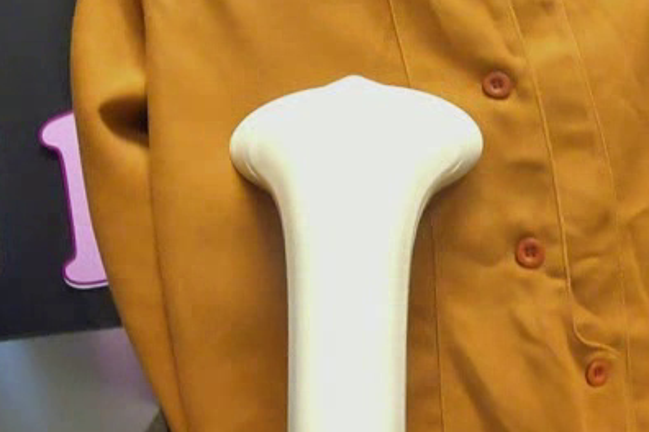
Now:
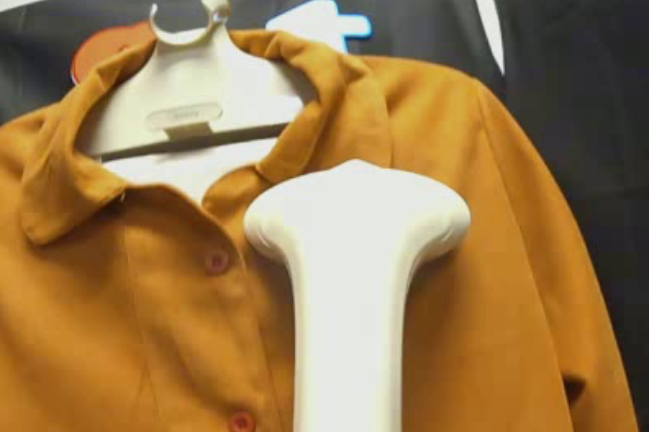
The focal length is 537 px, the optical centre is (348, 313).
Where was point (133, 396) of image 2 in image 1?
[378, 60]
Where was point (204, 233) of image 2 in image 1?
out of view
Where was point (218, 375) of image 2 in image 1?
[475, 46]
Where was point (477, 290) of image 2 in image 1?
out of view
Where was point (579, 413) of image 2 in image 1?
out of view
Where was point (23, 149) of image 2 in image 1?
out of view
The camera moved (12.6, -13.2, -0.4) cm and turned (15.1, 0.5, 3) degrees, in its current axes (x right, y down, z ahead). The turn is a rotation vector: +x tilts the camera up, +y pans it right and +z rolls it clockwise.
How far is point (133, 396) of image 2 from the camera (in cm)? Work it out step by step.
In image 1: (378, 60)
Lens distortion: too large to triangulate
Depth ≈ 27.7 cm
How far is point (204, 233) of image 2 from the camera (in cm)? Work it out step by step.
In image 1: out of view, so can't triangulate
Depth ≈ 28.3 cm
